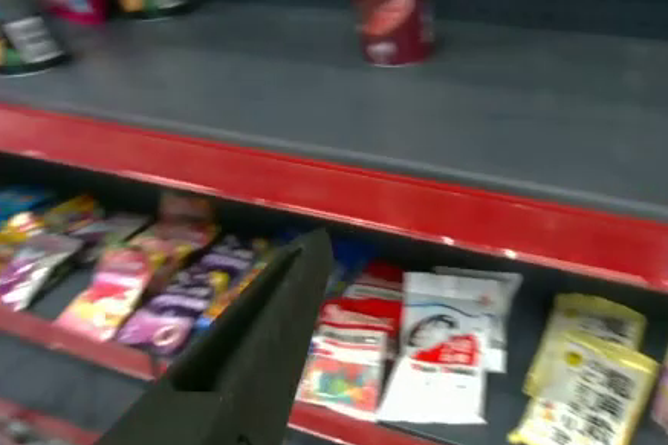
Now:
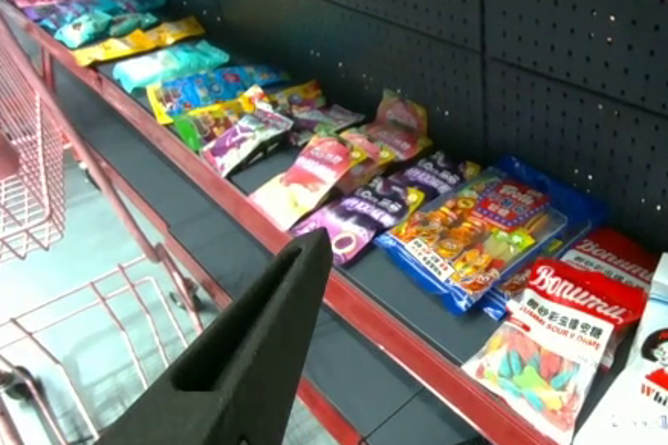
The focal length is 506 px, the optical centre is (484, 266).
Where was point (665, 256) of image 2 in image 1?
[409, 274]
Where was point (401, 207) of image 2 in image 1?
[209, 290]
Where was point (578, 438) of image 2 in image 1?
[381, 412]
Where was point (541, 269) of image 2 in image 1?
[328, 308]
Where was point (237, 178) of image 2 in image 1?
[38, 307]
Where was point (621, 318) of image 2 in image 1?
[390, 325]
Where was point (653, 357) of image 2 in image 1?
[413, 343]
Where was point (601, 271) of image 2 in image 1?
[374, 295]
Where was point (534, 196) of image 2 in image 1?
hidden
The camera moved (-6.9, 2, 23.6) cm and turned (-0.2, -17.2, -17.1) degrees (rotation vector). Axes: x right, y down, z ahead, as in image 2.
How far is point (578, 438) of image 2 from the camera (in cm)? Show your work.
In image 1: (381, 412)
Lens distortion: small
Corrected for the turn = (381, 412) rotated by (0.2, 17.2, 17.1) degrees = (495, 393)
Disparity in x = 495 - 578 = -83 px
Pixels from centre = 495 - 484 = 11 px
Depth = (focal length · move right - pixels from centre · move ahead) / disparity = (506 · (-6.9) - 11 · 23.6) / (-83) = (-3491.4 - 259.6) / (-83) = -3751 / (-83) = 45.2 cm
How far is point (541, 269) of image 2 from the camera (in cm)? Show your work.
In image 1: (328, 308)
Lens distortion: small
Corrected for the turn = (328, 308) rotated by (0.2, 17.2, 17.1) degrees = (478, 281)
Disparity in x = 478 - 541 = -63 px
Pixels from centre = 478 - 484 = -6 px
Depth = (focal length · move right - pixels from centre · move ahead) / disparity = (506 · (-6.9) - (-6) · 23.6) / (-63) = (-3491.4 - (-141.6)) / (-63) = -3349.8 / (-63) = 53.2 cm
